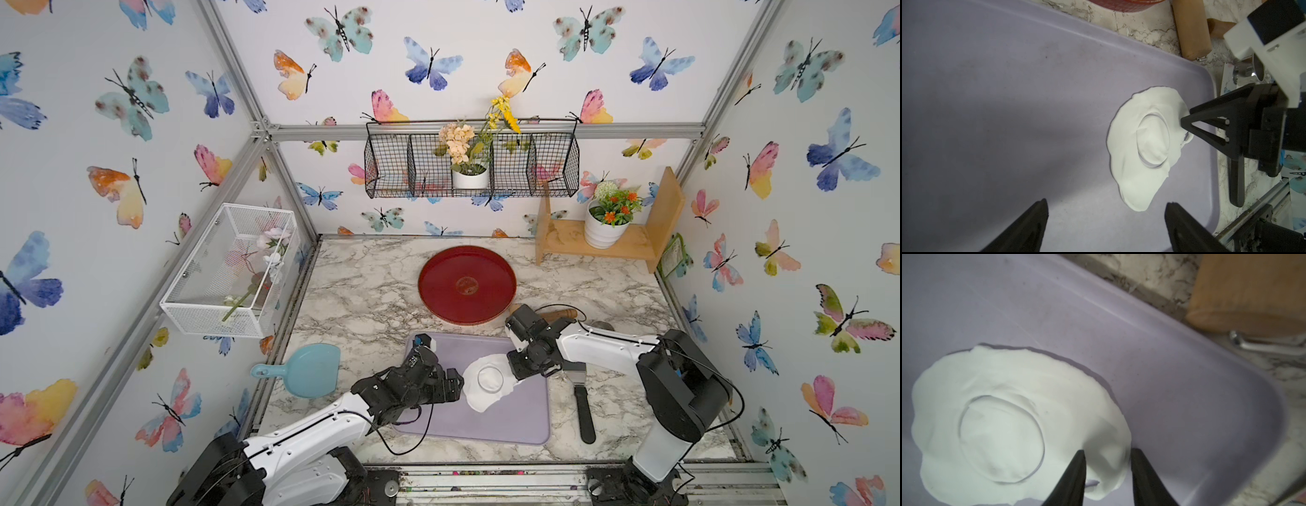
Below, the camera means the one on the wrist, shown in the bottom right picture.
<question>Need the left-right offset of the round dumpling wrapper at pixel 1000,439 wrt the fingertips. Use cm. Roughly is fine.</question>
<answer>Left by 8 cm</answer>
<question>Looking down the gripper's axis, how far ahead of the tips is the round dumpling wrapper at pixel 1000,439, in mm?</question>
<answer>10 mm</answer>
